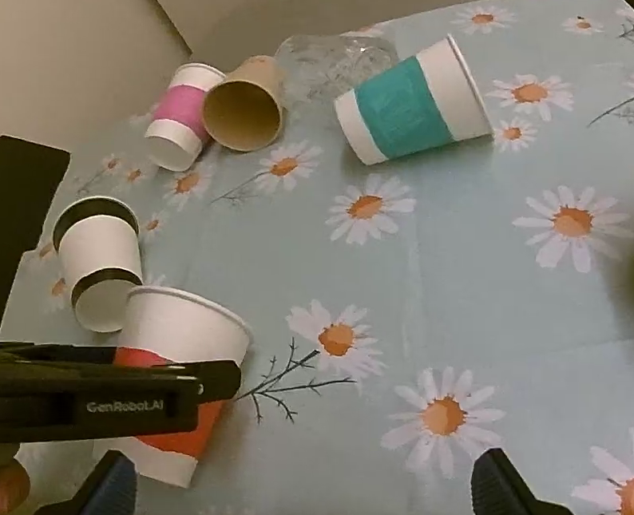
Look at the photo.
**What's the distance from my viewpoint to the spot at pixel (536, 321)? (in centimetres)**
22.2 centimetres

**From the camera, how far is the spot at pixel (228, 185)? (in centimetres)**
40.8 centimetres

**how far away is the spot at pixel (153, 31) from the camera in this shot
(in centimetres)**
149.5 centimetres

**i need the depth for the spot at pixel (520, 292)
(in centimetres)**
23.7 centimetres

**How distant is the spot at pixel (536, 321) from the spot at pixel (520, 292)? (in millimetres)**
20 millimetres

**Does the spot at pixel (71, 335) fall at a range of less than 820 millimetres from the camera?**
Yes

